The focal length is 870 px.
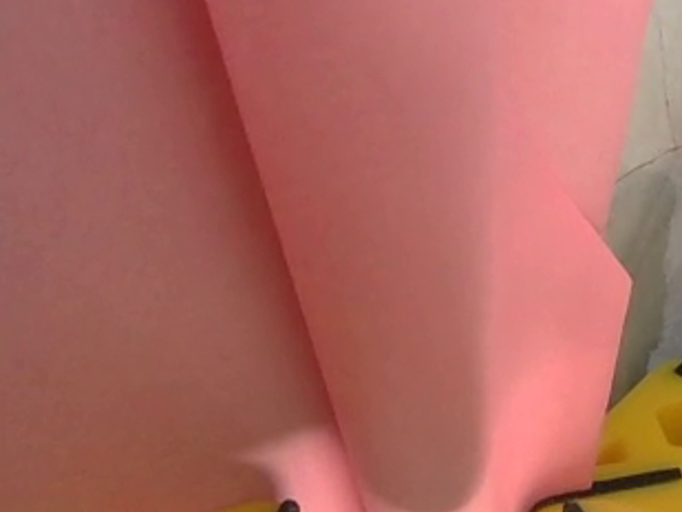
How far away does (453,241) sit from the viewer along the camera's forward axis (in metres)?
0.091

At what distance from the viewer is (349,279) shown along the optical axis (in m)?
0.085

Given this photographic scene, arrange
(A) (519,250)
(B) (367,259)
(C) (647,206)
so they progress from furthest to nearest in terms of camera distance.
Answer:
1. (C) (647,206)
2. (A) (519,250)
3. (B) (367,259)

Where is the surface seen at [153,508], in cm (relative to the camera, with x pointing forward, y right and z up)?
(8.3, -1.7, -2.3)

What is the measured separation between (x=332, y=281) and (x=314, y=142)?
0.015 meters

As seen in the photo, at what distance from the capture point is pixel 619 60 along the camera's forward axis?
10.7 cm

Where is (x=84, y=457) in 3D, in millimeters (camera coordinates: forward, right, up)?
(75, -21, -17)

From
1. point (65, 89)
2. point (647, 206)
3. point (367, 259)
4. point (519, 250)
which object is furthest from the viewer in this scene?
point (647, 206)

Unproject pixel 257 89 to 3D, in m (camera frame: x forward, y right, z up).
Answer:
(0.071, -0.007, 0.014)

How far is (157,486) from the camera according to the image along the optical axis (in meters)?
0.082

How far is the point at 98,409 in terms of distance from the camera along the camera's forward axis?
0.074 m

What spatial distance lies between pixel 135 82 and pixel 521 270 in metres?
0.058

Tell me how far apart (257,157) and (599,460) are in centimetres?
8.1

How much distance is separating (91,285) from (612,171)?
75mm

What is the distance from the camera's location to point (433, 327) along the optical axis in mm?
94

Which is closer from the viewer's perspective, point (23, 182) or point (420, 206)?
point (23, 182)

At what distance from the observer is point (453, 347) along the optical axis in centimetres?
9.7

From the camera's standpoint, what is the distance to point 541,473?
11.8cm

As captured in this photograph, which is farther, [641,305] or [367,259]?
[641,305]

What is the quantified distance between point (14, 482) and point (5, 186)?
0.081 feet

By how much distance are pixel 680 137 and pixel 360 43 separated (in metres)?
0.073

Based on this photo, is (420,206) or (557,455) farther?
(557,455)

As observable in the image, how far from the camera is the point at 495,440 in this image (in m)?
0.110
